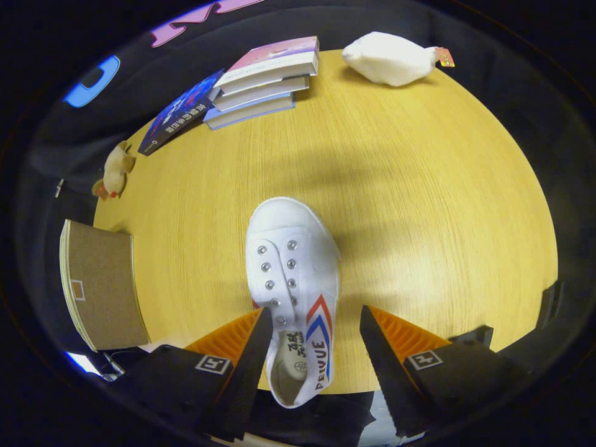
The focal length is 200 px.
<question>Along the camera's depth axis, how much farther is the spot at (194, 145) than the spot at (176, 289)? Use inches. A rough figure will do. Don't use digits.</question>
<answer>Three inches</answer>
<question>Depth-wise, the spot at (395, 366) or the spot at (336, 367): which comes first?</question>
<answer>The spot at (395, 366)</answer>
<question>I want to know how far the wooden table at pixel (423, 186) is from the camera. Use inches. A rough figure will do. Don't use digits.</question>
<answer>Eight inches</answer>
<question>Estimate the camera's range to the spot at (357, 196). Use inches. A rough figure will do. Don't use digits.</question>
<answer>Eight inches</answer>
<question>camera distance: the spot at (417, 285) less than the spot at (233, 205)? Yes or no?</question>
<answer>Yes</answer>
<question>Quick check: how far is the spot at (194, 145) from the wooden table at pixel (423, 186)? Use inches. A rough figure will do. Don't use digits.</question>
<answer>Fifteen inches</answer>
